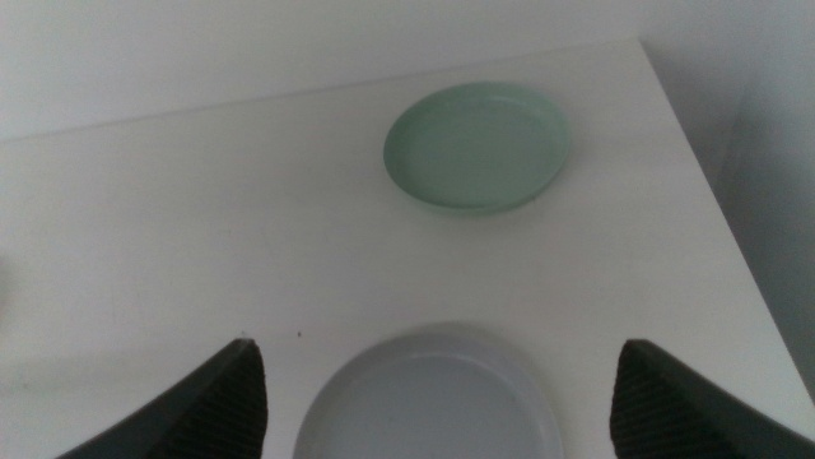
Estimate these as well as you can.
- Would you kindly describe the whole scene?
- Two shallow, empty dishes, one green and one grey, rest on a plain, pale surface. The dark fingers of a gripper reach in from the bottom corners, on either side of the grey dish.
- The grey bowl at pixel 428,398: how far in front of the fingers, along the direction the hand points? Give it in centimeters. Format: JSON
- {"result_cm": 25}
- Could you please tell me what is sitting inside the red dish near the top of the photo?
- That dish is green, and it looks empty.
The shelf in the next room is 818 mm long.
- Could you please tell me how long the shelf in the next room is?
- It is 818 mm long.
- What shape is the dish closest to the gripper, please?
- It looks round, though its lower part is cut off by the photo's edge.
